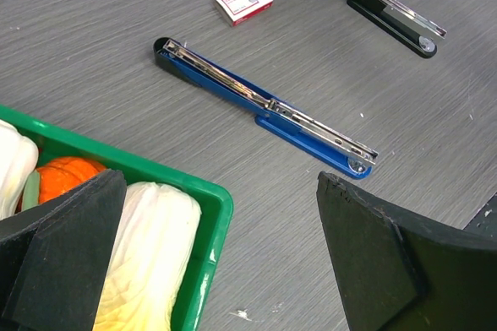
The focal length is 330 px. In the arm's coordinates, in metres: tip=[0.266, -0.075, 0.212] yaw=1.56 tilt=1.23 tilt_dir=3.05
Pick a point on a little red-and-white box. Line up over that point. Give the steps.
Little red-and-white box: at (248, 0)
Spot straight below the gripper: (185, 212)
Error right in the image ≈ 0.074 m
Error up in the image ≈ 0.273 m
Image right, in the arm's axes = (cos(yaw), sin(yaw)) = (cos(1.56), sin(1.56)) = (0.011, 1.000)
Image up, in the arm's axes = (-sin(yaw), cos(yaw)) = (-1.000, 0.011)
Move = error right × image right + error up × image up = 0.074 × (0.011, 1.000) + 0.273 × (-1.000, 0.011) = (-0.272, 0.077) m
New position = tip + move = (0.266, -0.075) + (-0.272, 0.077) = (-0.006, 0.002) m
Distance to move = √((-0.272)² + 0.077²) = 0.283 m
Lined up before moving (within 0.02 m)? 0.283 ≥ 0.02, so no
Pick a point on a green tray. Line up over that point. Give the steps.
Green tray: at (56, 142)
Spot straight below the gripper: (185, 212)
Error right in the image ≈ -0.108 m
Error up in the image ≈ 0.055 m
Image right, in the arm's axes = (cos(yaw), sin(yaw)) = (cos(1.56), sin(1.56)) = (0.011, 1.000)
Image up, in the arm's axes = (-sin(yaw), cos(yaw)) = (-1.000, 0.011)
Move = error right × image right + error up × image up = -0.108 × (0.011, 1.000) + 0.055 × (-1.000, 0.011) = (-0.056, -0.107) m
New position = tip + move = (0.266, -0.075) + (-0.056, -0.107) = (0.210, -0.182) m
Distance to move = √((-0.056)² + (-0.107)²) = 0.121 m
Lined up before moving (within 0.02 m)? 0.121 ≥ 0.02, so no
